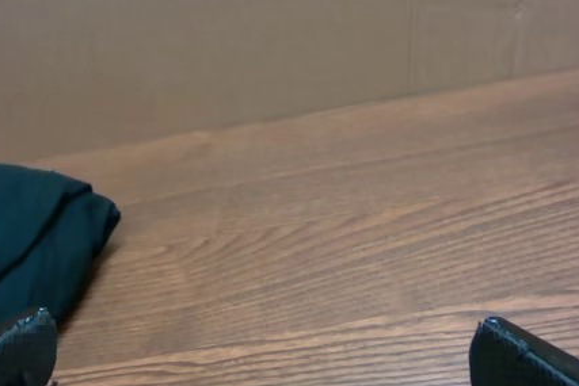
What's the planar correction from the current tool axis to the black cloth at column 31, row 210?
It's 186 millimeters to the left and 105 millimeters down.
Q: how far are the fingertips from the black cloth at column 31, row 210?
It measures 313 millimeters.
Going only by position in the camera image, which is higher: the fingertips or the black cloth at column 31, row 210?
The black cloth at column 31, row 210 is higher in the camera image.
